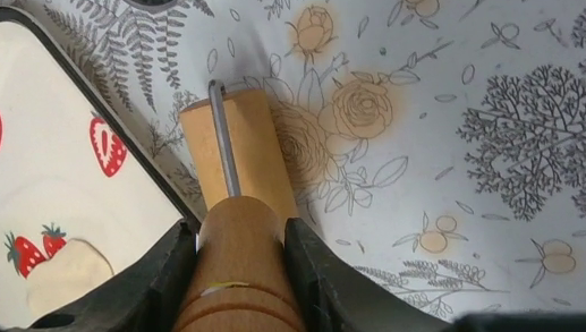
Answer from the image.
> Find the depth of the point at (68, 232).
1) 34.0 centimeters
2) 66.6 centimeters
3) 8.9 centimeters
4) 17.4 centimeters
1
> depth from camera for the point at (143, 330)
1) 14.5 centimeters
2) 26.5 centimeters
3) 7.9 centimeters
3
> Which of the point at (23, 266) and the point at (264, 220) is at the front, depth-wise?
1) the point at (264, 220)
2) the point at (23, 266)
1
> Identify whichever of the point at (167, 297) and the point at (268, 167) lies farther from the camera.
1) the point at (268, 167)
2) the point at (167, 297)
1
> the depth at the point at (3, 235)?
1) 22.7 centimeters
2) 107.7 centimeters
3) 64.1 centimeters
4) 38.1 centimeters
4
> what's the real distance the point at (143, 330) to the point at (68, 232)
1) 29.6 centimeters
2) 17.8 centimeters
1
